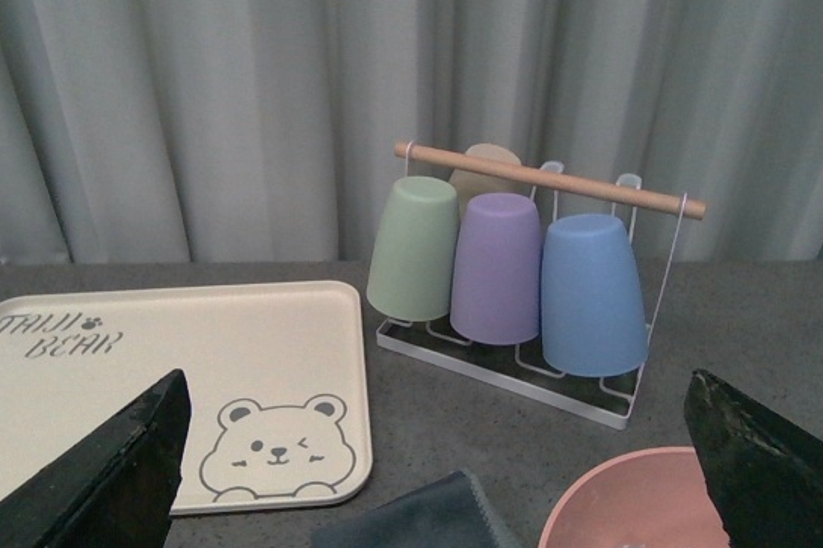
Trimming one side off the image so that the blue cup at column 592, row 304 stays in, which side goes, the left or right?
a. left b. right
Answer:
a
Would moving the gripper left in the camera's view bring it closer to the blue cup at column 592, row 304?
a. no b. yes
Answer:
a
